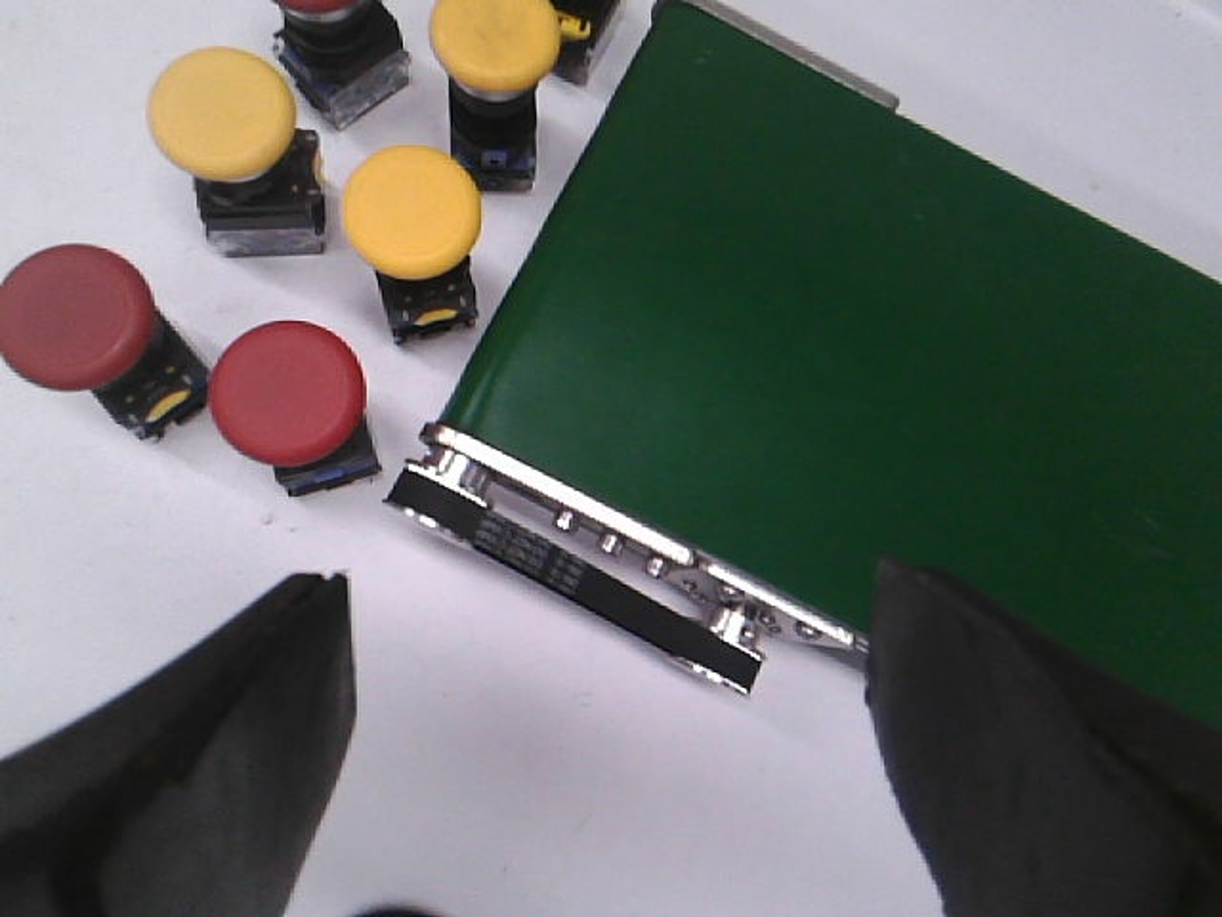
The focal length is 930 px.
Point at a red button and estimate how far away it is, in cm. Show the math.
Pixel: (287, 390)
Edges: (214, 418), (359, 369)
Size in pixels = √((359 - 214)² + (418 - 369)²) = 153 px
Physical size ≈ 3.8 cm
Distance from the camera = focal length · physical size / size in pixels = 930 · 3.8 / 153 = 23.1 cm
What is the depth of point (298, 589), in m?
0.105
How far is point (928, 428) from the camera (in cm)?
27.1
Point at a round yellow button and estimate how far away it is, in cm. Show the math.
Pixel: (499, 46)
Edges: (434, 46), (558, 46)
Size in pixels = 558 - 434 = 124 px
Physical size ≈ 3.6 cm
Distance from the camera = focal length · physical size / size in pixels = 930 · 3.6 / 124 = 27.0 cm
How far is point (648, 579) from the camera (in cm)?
29.7
